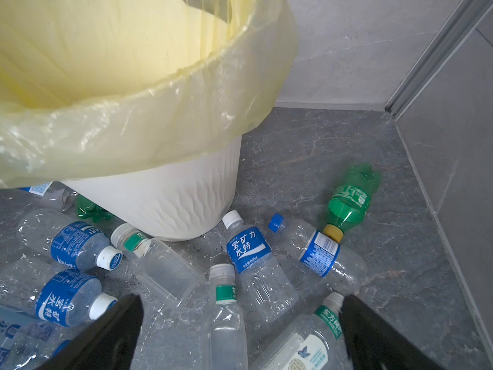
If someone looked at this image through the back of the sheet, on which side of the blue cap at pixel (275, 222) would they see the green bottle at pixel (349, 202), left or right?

left

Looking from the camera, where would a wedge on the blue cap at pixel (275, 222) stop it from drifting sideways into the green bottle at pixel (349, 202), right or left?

right

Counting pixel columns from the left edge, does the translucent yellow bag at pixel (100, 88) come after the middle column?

no

